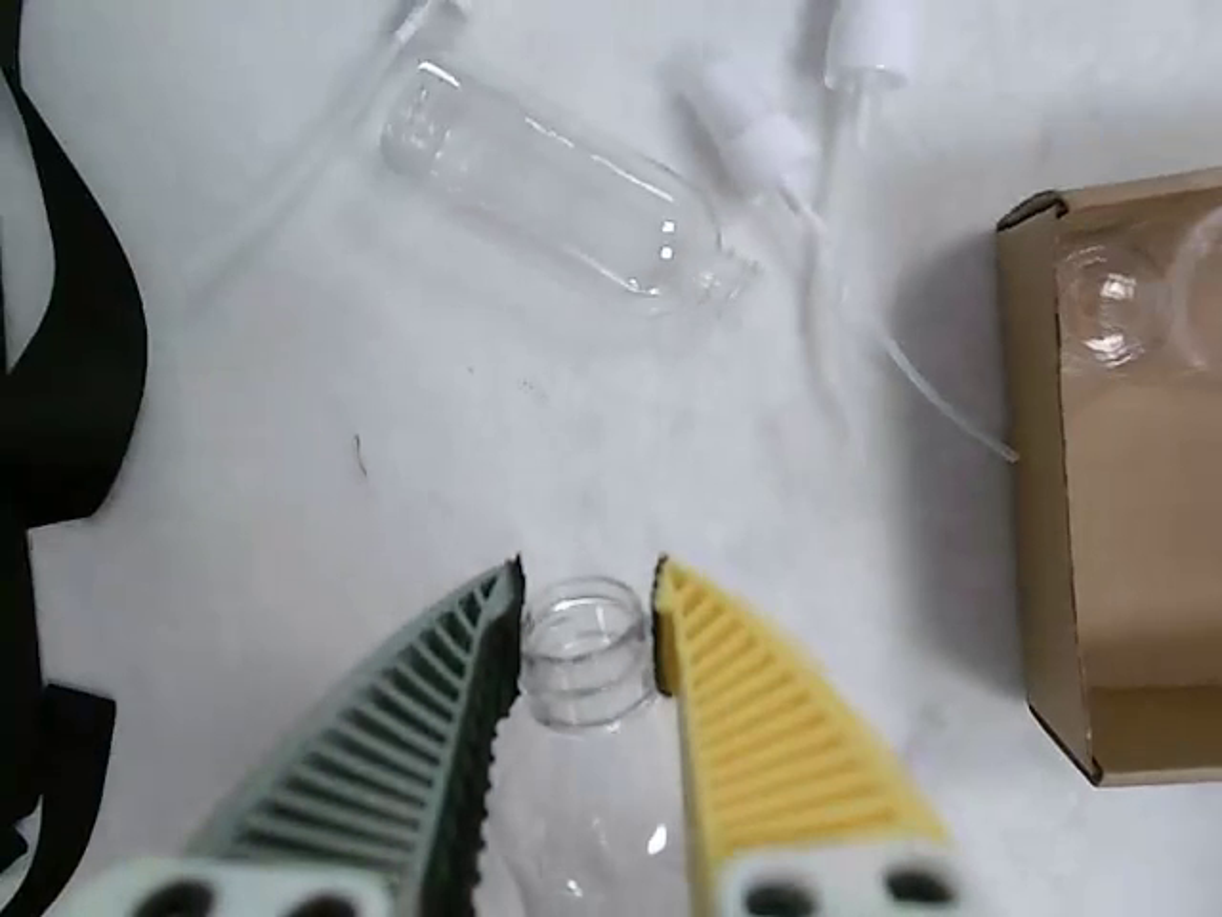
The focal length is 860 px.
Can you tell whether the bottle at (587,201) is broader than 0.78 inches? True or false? True.
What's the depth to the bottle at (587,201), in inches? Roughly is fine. Looks like 11 inches.
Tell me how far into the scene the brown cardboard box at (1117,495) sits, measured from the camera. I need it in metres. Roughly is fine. Roughly 0.26 metres.
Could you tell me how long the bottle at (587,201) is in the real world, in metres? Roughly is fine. I make the bottle at (587,201) about 0.12 metres.
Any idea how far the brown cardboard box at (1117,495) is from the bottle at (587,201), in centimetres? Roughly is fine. About 18 centimetres apart.
